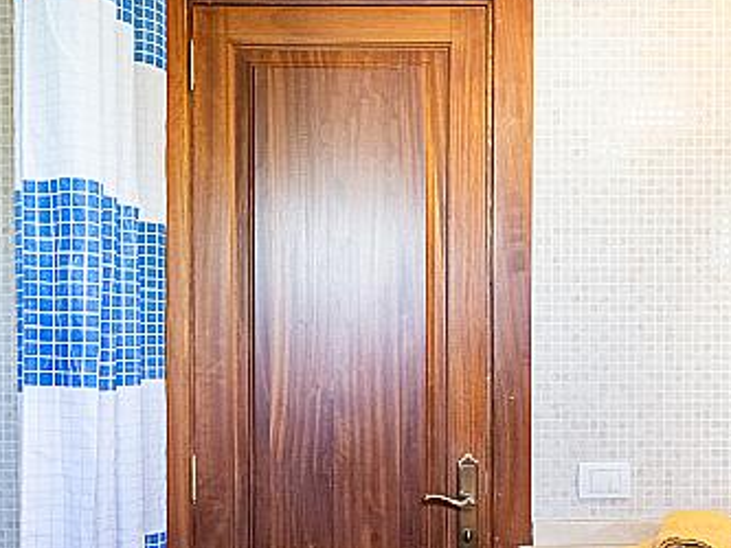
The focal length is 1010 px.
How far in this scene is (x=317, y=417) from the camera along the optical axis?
237cm

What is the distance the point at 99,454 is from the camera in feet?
5.75

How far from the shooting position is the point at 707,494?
2.37m

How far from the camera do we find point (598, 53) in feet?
7.98

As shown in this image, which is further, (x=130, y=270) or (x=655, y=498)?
(x=655, y=498)

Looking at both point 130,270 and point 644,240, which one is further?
point 644,240

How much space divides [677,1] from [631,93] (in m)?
0.25

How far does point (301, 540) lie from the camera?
235 centimetres

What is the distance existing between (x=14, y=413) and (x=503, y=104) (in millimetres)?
1368

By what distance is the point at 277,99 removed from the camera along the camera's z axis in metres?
2.42

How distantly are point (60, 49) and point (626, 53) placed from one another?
1.36 meters

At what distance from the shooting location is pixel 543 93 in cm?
243

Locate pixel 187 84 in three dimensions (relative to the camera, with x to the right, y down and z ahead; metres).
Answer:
(-0.42, -0.45, 2.40)

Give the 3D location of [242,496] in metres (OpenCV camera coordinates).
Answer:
(-0.29, 0.53, 2.35)

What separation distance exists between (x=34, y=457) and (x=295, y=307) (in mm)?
864

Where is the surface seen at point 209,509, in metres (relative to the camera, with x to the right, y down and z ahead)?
(-0.37, 0.56, 2.34)

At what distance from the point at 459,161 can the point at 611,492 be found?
862 millimetres

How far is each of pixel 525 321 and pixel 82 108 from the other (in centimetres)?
116

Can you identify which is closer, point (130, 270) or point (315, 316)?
point (130, 270)

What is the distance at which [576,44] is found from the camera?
244cm

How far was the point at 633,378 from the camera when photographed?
2.38 meters
